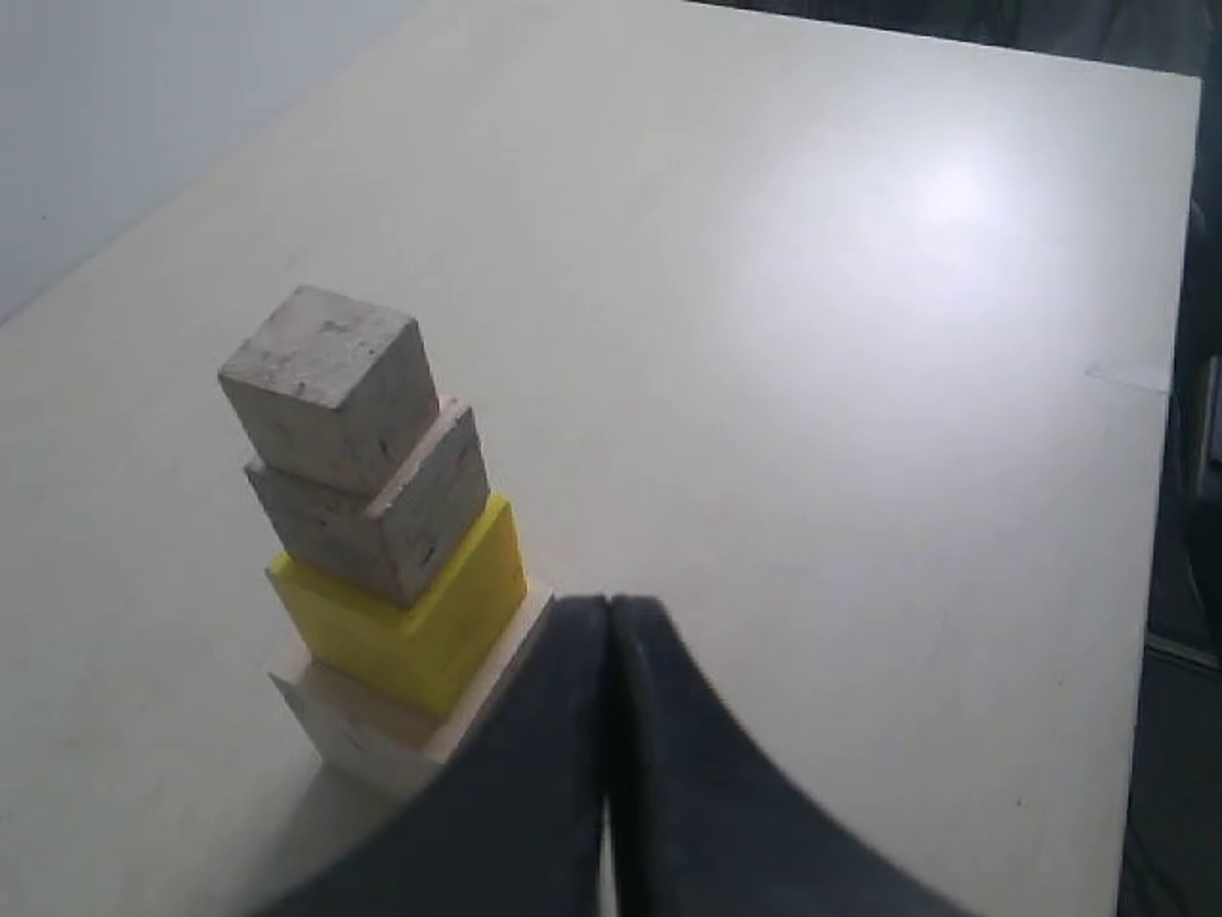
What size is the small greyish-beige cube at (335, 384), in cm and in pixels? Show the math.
True span: about 5.9 cm
Opposite edges: (272, 465), (394, 312)
Span in the image = sqrt((394 - 272)^2 + (465 - 312)^2) = 196 px
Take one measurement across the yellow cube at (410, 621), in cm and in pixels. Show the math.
True span: about 8.1 cm
Opposite edges: (311, 649), (526, 589)
Span in the image = sqrt((526 - 311)^2 + (649 - 589)^2) = 223 px
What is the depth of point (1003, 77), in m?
0.782
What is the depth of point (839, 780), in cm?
39.5
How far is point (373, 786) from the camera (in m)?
0.401
